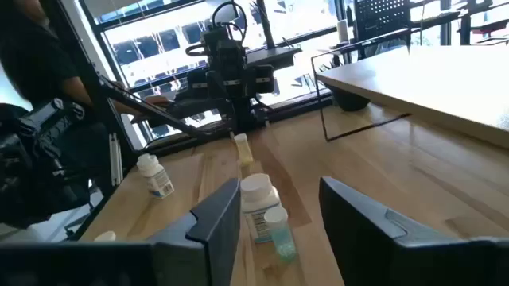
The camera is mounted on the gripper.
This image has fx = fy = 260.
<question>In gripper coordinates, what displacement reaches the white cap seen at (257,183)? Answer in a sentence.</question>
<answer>It's 13 mm to the left, 102 mm down and 186 mm forward in the gripper's frame.</answer>
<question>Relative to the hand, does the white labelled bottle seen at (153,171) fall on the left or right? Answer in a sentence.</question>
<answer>The lateral correction needed for the white labelled bottle seen at (153,171) is to the left.</answer>
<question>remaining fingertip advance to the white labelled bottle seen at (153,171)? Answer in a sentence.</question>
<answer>Projected onto the approach axis, the distance from the fingertips to the white labelled bottle seen at (153,171) comes to 355 mm.</answer>
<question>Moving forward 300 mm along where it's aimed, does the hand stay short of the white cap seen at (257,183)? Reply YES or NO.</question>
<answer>NO.</answer>
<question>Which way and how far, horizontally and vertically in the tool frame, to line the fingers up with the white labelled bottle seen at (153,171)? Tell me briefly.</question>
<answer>Shift 217 mm to the left and 170 mm down.</answer>
